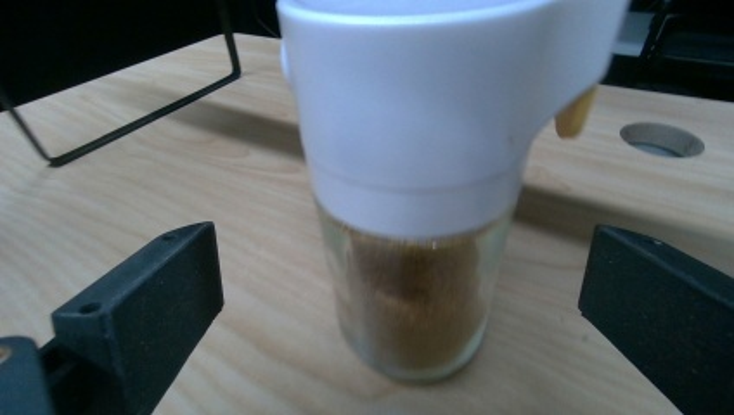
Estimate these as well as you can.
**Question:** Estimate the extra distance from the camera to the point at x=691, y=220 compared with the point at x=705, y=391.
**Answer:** Roughly 151 millimeters.

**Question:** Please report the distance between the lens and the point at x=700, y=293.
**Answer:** That's 67 millimeters.

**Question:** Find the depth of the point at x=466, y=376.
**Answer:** 176 millimeters from the camera.

